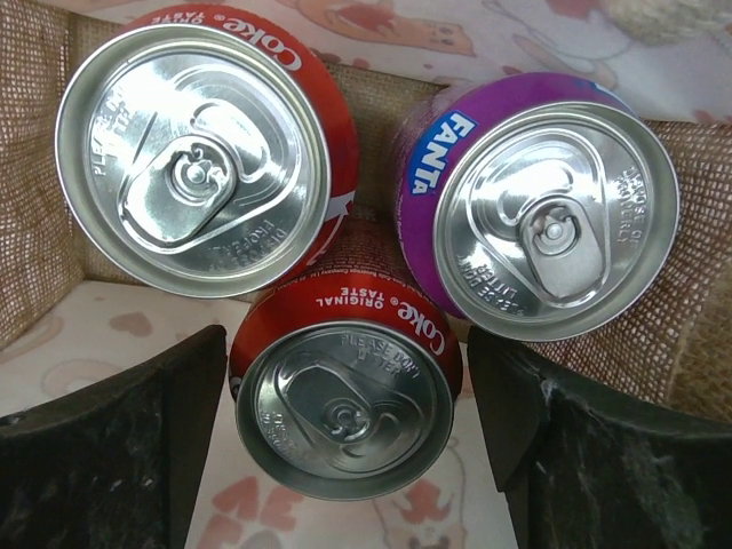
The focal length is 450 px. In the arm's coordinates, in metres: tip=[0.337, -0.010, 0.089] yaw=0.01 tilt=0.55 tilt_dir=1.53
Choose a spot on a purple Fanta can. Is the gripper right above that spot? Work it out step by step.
Purple Fanta can: at (534, 182)
Going straight down, the gripper lands at: (347, 331)
Error right in the picture ≈ 0.041 m
Error up in the picture ≈ 0.054 m
Picture right, in the arm's axes = (cos(yaw), sin(yaw)) = (cos(0.01), sin(0.01)) = (1.000, 0.010)
Picture up, in the arm's axes = (-sin(yaw), cos(yaw)) = (-0.010, 1.000)
Move = error right · picture right + error up · picture up = 0.041 · (1.000, 0.010) + 0.054 · (-0.010, 1.000) = (0.040, 0.054) m
Goal = tip + move = (0.337, -0.010) + (0.040, 0.054) = (0.377, 0.044) m
Length of the move = √(0.040² + 0.054²) = 0.067 m
Lined up (within 0.02 m)? 0.067 ≥ 0.02, so no
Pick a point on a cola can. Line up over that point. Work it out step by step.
Cola can: at (207, 148)
Going straight down, the gripper lands at: (347, 331)
Error right in the picture ≈ -0.026 m
Error up in the picture ≈ 0.060 m
Picture right, in the arm's axes = (cos(yaw), sin(yaw)) = (cos(0.01), sin(0.01)) = (1.000, 0.010)
Picture up, in the arm's axes = (-sin(yaw), cos(yaw)) = (-0.010, 1.000)
Move = error right · picture right + error up · picture up = -0.026 · (1.000, 0.010) + 0.060 · (-0.010, 1.000) = (-0.027, 0.060) m
Goal = tip + move = (0.337, -0.010) + (-0.027, 0.060) = (0.310, 0.050) m
Length of the move = √((-0.027)² + 0.060²) = 0.066 m
Lined up already (within 0.02 m)? 0.066 ≥ 0.02, so no
